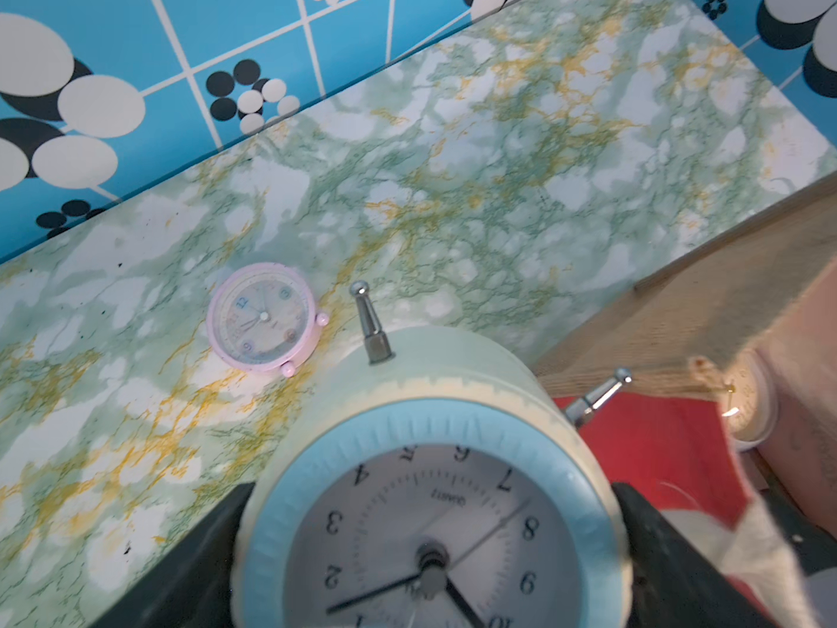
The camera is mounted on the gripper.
The width of the pink clock at (266, 321) is 9 centimetres.
Taking depth into account, the alarm clock at (412, 574) and the pink clock at (266, 321) are 27 centimetres apart.
Of the two, the pink clock at (266, 321) and the alarm clock at (412, 574), the one nearest the camera is the alarm clock.
